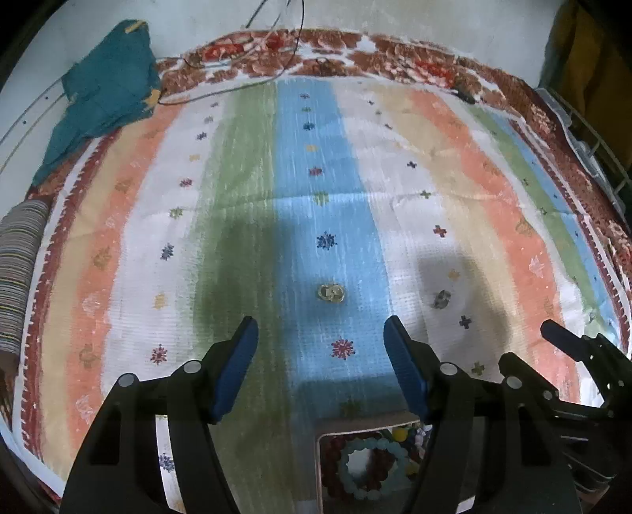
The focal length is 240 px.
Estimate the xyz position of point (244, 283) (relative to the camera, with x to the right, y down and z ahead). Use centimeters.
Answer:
(-7.6, 2.2, 23.4)

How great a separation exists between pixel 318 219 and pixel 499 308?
249 mm

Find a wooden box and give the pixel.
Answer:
(357, 422)

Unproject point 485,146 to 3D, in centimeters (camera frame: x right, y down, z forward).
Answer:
(35.8, -24.9, 39.3)

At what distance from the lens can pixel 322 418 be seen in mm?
182

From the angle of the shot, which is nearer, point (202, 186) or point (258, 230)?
point (258, 230)

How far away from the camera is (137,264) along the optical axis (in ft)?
0.76

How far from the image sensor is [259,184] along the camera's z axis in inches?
11.70

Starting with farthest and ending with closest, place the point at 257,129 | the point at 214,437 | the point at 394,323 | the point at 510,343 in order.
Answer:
the point at 257,129, the point at 510,343, the point at 214,437, the point at 394,323

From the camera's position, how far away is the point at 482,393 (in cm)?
6.3

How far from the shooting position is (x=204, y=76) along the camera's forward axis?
461 mm

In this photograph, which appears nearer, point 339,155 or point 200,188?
point 200,188

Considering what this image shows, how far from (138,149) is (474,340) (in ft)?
2.00

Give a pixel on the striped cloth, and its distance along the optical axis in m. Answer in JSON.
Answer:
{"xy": [245, 178], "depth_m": 0.301}

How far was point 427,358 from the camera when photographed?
0.265 ft

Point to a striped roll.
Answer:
[17,269]

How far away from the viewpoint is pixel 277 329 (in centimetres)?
21.6

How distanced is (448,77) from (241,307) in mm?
849

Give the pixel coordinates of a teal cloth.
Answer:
[106,91]

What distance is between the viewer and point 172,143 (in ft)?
1.10

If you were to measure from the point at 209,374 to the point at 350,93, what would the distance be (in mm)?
552
